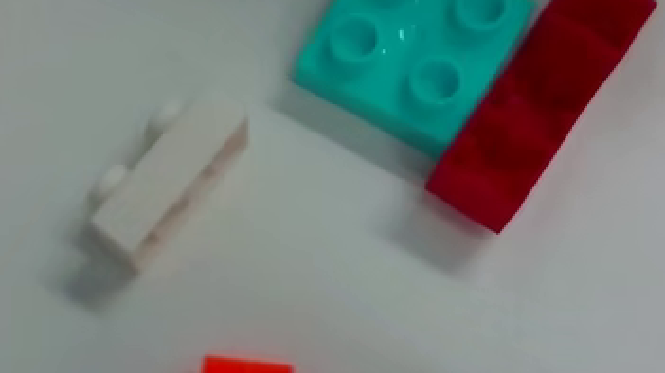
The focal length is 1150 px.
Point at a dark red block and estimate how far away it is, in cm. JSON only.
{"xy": [540, 95], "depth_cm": 19.9}
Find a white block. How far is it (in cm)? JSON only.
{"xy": [173, 188], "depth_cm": 19.4}
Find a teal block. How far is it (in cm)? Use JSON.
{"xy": [413, 38], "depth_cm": 20.1}
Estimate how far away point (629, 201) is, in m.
0.203
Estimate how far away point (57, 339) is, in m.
0.204
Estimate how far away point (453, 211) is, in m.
0.204
